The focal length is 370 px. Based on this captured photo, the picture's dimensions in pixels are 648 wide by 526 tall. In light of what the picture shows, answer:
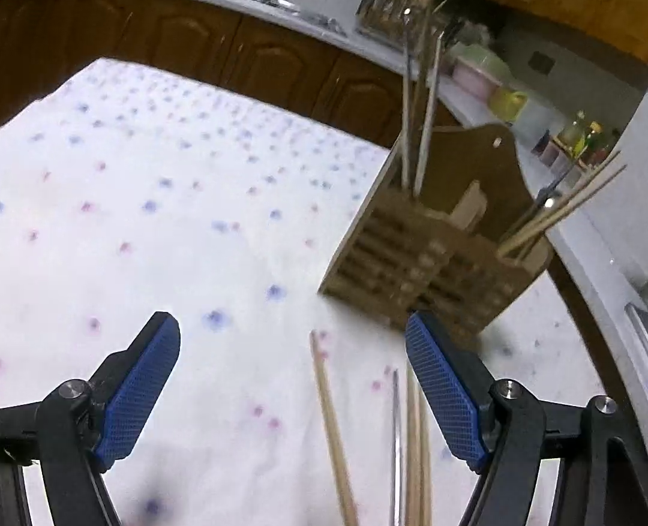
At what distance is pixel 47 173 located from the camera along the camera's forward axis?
25.1 centimetres

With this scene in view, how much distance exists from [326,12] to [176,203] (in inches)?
60.22

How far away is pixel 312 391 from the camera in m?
0.24

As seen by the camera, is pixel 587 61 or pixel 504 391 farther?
pixel 587 61

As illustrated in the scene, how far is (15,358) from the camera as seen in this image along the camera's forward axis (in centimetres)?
15.5

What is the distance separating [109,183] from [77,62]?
1197mm

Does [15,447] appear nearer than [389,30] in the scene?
Yes

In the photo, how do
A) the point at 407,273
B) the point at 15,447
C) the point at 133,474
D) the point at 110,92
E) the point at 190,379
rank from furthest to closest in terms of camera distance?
the point at 110,92, the point at 407,273, the point at 190,379, the point at 133,474, the point at 15,447

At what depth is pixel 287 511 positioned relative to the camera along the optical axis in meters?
0.18

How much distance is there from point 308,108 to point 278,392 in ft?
3.85

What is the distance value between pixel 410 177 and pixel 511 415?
0.19 m

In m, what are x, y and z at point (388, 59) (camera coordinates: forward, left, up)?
(1.155, -0.244, 0.711)

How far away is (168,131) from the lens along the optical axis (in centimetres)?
37.5

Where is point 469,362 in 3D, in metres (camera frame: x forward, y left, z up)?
(0.091, -0.039, -0.027)

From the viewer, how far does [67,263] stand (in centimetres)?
21.4

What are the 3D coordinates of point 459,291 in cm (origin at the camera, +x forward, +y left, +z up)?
(27.6, -10.6, -2.4)

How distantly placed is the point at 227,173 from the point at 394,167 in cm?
20.2

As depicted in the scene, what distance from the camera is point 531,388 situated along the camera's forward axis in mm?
333

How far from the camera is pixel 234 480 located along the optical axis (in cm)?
17.8

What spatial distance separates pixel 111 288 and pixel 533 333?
44.9 centimetres

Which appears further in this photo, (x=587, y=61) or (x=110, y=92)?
(x=587, y=61)

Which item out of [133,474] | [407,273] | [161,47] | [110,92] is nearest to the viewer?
[133,474]

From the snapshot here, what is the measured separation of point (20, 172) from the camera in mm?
234
